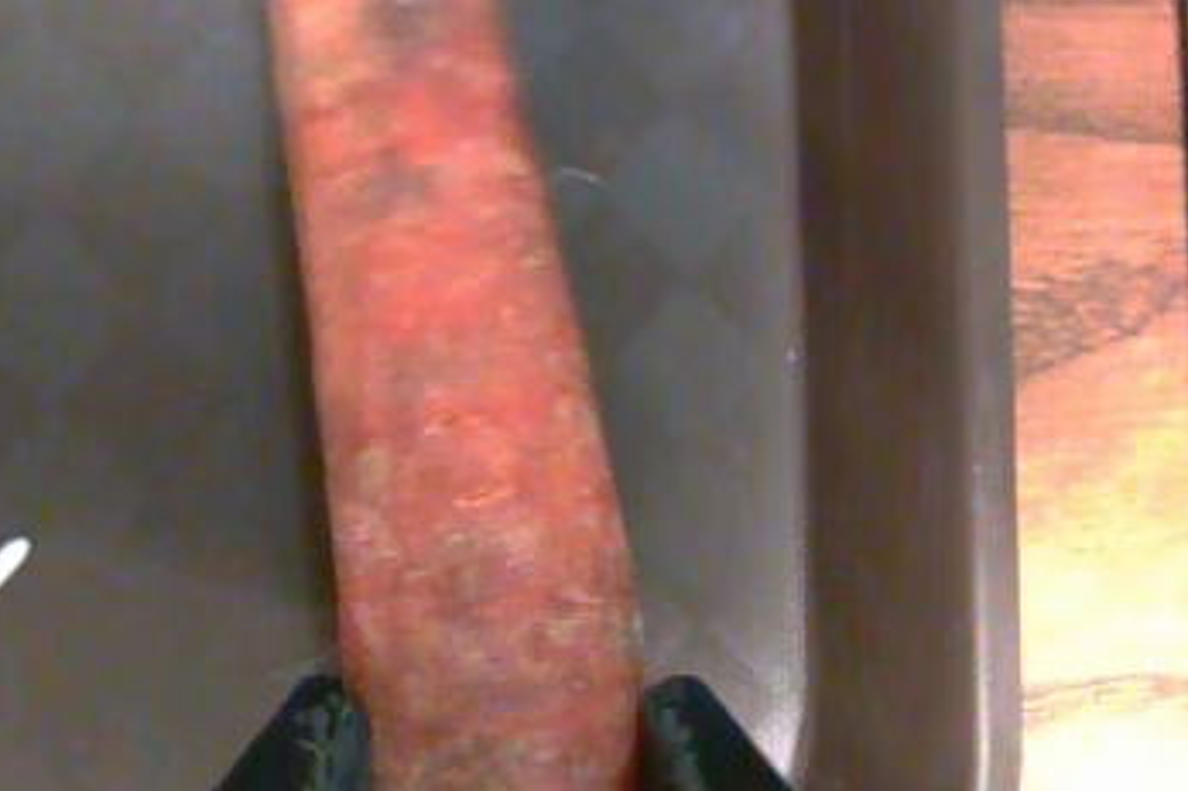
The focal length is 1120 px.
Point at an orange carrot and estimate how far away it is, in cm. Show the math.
Pixel: (484, 559)
Edge pixels: (316, 356), (578, 330)
Span in pixels = √((578 − 316)² + (356 − 330)²) = 263 px
Actual span ≈ 2.3 cm
Distance from the camera = focal length × actual span / span in pixels = 1120 × 2.3 / 263 = 9.8 cm
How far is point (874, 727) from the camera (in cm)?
11.4
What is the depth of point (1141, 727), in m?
0.125
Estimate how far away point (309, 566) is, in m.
0.107
